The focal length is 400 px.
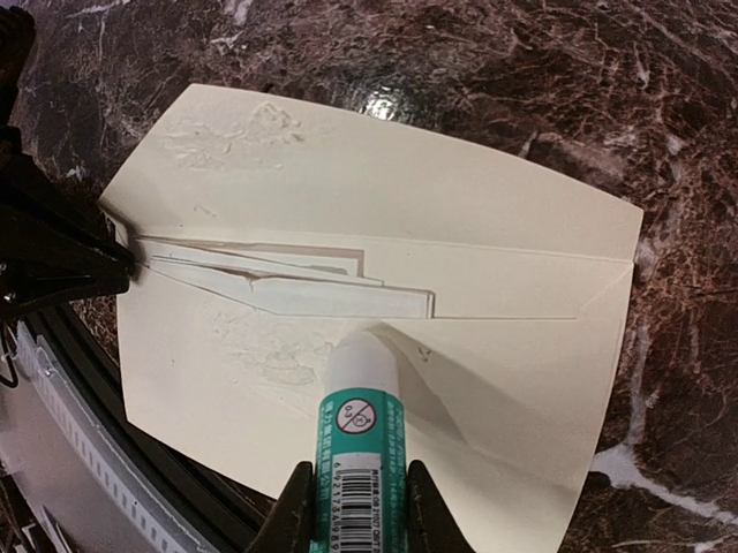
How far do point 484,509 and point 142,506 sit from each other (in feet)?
0.708

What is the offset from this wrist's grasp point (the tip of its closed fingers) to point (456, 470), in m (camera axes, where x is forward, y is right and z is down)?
(0.020, 0.031, 0.010)

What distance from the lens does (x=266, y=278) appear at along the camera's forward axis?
136mm

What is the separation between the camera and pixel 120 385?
193 mm

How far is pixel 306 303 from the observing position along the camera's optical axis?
0.428ft

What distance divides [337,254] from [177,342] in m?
0.091

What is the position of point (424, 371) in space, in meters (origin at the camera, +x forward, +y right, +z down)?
(0.115, 0.020, 0.028)

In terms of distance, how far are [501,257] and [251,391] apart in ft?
0.340

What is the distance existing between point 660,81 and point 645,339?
0.072 m

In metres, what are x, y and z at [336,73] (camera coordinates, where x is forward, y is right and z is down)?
(0.118, -0.007, -0.067)

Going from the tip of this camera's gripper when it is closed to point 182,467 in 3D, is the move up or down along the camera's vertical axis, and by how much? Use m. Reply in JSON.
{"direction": "down", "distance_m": 0.048}

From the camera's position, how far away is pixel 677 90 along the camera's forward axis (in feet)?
0.247

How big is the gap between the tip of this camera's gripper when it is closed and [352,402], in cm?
2.1

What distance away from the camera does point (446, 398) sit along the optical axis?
0.371ft

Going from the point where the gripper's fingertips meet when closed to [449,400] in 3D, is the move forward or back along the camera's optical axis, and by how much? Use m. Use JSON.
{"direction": "forward", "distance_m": 0.019}

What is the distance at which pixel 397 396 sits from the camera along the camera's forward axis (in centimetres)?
10.1

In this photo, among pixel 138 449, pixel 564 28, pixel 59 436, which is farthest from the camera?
pixel 59 436

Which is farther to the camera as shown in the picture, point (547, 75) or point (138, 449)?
point (138, 449)

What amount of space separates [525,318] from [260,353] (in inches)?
3.66

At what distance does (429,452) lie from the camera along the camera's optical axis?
0.384ft

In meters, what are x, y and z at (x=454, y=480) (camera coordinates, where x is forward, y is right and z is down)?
(0.114, 0.031, 0.066)

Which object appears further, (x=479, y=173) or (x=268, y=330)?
(x=268, y=330)

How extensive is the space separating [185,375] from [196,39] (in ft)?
0.495

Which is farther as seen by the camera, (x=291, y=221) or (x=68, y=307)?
(x=68, y=307)

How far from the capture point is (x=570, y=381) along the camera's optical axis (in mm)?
97

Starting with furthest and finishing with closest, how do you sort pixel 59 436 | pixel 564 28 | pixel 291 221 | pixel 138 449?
1. pixel 59 436
2. pixel 138 449
3. pixel 291 221
4. pixel 564 28

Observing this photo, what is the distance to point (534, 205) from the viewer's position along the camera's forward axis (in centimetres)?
9.7
